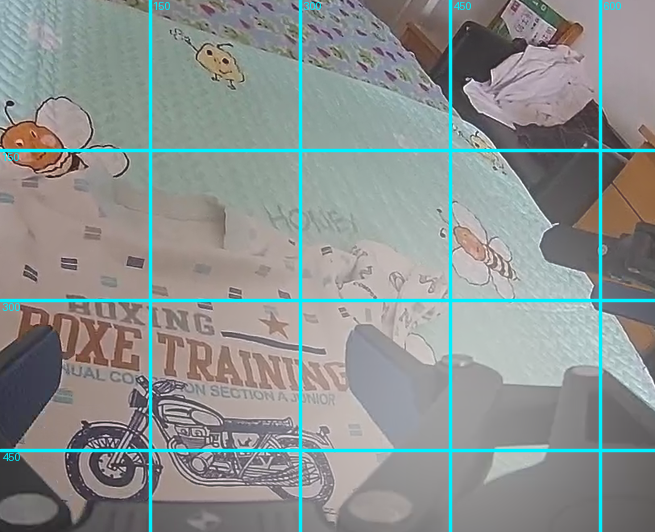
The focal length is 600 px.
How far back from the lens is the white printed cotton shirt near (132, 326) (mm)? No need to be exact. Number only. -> 393
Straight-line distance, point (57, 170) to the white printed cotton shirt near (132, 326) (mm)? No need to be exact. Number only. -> 175
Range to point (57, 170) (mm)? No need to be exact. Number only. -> 470
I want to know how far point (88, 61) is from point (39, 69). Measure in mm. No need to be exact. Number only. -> 77
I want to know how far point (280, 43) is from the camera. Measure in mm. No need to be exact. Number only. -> 983
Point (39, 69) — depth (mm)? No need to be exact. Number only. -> 551
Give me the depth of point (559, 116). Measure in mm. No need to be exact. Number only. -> 1955
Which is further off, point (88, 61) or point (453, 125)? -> point (453, 125)
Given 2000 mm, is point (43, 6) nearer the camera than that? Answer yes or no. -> yes
